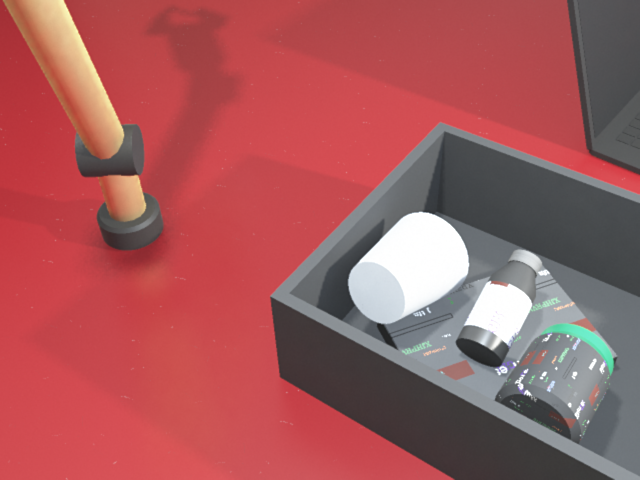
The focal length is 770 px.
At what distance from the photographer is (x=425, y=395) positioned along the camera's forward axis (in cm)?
61.2

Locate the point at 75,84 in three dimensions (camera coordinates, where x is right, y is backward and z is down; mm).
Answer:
(-217, -684, -138)

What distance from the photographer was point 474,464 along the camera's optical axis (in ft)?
2.072

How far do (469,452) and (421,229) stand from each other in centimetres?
21.1

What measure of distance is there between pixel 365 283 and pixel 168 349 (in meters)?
0.219

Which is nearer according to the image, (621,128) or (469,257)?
(469,257)

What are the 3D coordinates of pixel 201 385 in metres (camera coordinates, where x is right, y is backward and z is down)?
(-0.115, -0.745, 0.141)

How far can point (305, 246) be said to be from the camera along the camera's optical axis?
2.871 ft

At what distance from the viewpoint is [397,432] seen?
67.6 cm

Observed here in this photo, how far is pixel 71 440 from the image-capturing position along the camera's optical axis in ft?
2.318

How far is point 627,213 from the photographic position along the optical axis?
2.451 feet

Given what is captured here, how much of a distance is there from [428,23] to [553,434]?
0.820m

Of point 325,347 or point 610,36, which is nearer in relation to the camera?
point 325,347

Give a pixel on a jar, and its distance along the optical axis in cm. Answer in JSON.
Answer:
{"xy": [560, 380], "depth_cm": 61.2}

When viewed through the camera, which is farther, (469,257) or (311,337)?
(469,257)

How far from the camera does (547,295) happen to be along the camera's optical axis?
77.6 centimetres

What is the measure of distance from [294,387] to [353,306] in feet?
0.372

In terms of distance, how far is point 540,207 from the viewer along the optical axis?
807 mm
